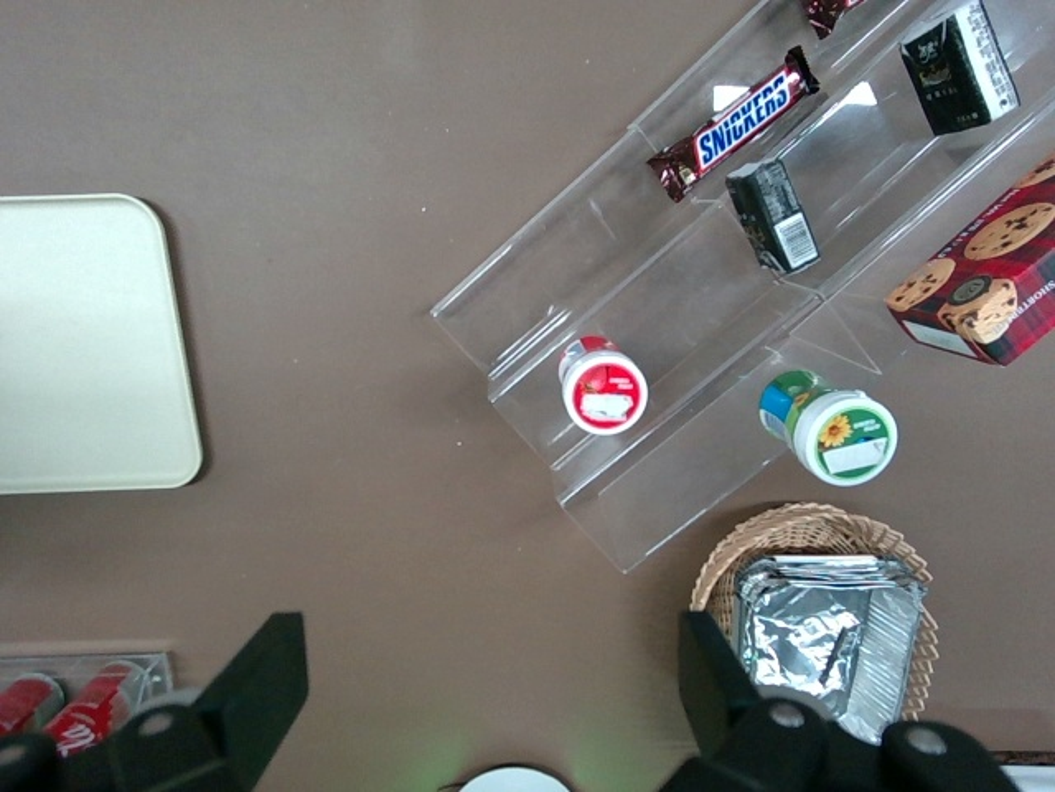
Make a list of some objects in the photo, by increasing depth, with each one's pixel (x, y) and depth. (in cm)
1. white round lid: [864, 444], 35.7 cm
2. white round lid: [609, 411], 38.5 cm
3. chocolate bar: [770, 213], 41.2 cm
4. chocolate bar: [684, 162], 46.1 cm
5. clear acrylic shelf: [681, 289], 56.8 cm
6. silver foil package: [838, 631], 60.1 cm
7. wicker basket: [806, 528], 62.2 cm

